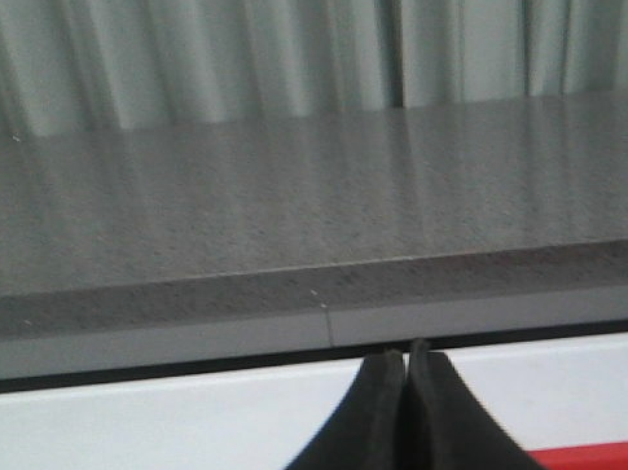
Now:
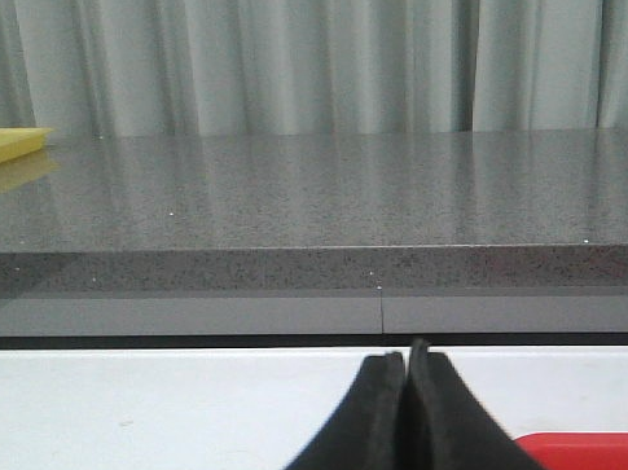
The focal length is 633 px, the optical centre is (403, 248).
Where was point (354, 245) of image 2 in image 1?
[294, 266]
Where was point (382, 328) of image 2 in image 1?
[330, 341]
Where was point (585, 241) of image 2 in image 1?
[520, 244]
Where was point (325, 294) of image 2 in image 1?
[270, 316]
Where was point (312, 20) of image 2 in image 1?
[229, 0]
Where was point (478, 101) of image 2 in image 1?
[408, 76]
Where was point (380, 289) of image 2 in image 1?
[324, 306]
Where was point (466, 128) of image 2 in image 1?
[398, 104]
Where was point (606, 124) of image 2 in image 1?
[535, 92]
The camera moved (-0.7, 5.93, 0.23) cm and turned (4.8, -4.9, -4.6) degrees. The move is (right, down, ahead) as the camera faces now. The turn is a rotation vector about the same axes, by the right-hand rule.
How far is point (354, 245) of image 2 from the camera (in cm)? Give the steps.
Same point in image 1: (294, 266)
Lens distortion: small
Corrected for the turn = (294, 266) rotated by (-4.8, 4.9, 4.6) degrees = (345, 312)
Disparity in y = 312 - 245 = 67 px
Pixels from centre = 312 - 248 = 64 px
Depth = (focal length * move down - pixels from centre * move ahead) / disparity = (633 * 5.93 - 64 * 0.23) / 67 = (3753.69 - 14.72) / 67 = 3738.97 / 67 = 55.8 cm
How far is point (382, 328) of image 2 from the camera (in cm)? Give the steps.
Same point in image 1: (330, 341)
Lens distortion: small
Corrected for the turn = (330, 341) rotated by (-4.8, 4.9, 4.6) degrees = (374, 391)
Disparity in y = 391 - 328 = 63 px
Pixels from centre = 391 - 248 = 143 px
Depth = (focal length * move down - pixels from centre * move ahead) / disparity = (633 * 5.93 - 143 * 0.23) / 63 = (3753.69 - 32.89) / 63 = 3720.8 / 63 = 59.1 cm
